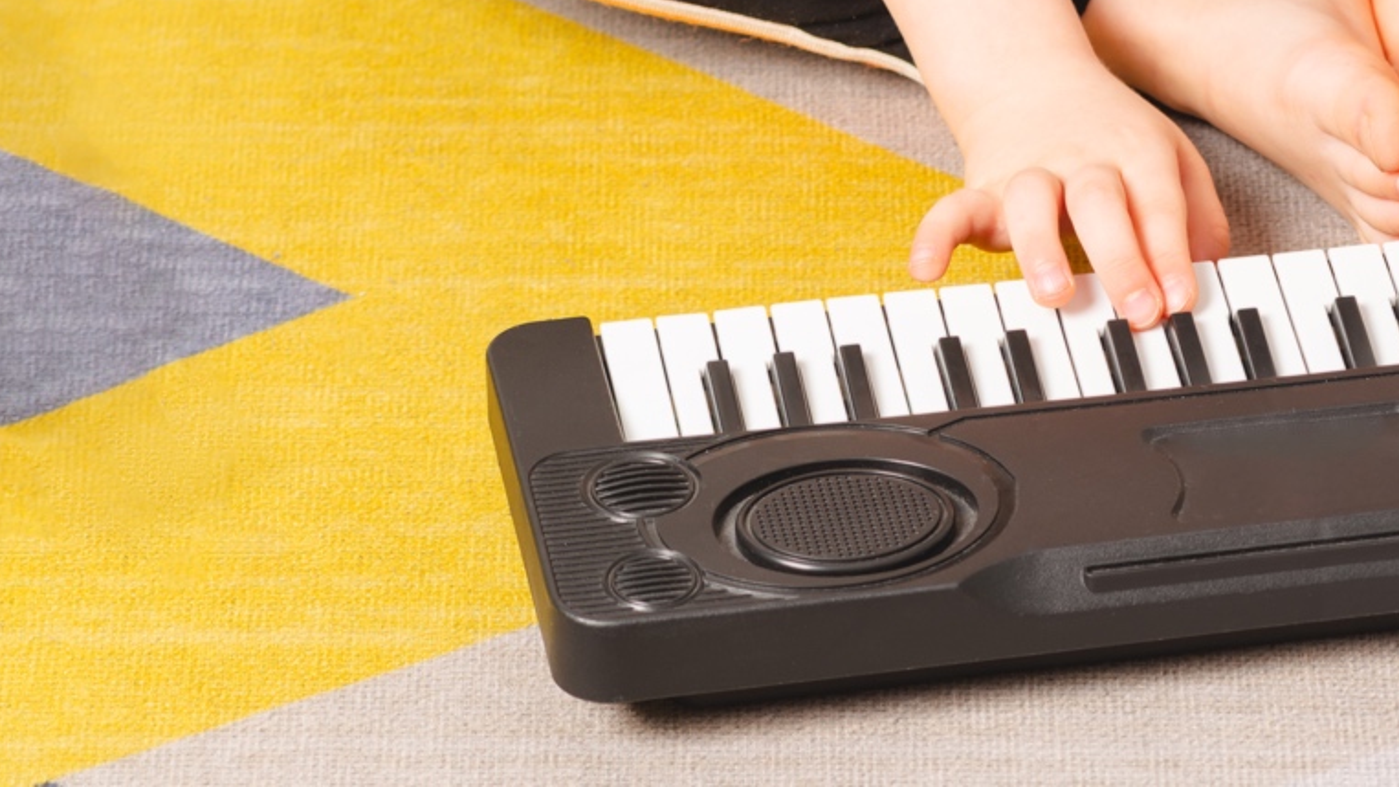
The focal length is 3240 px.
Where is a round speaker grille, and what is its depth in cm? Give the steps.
Position in the image: (848, 521)
Edge pixels: (739, 527), (954, 516)
Size in the image = √((954 − 739)² + (527 − 516)²) = 215 px
Real size ≈ 5.8 cm
Depth = focal length × real size / size in the image = 3240 × 5.8 / 215 = 87.4 cm
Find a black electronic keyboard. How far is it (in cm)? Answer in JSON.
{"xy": [1260, 450], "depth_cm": 90.4}
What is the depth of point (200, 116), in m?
1.167
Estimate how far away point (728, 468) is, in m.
0.891
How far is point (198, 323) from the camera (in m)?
1.057
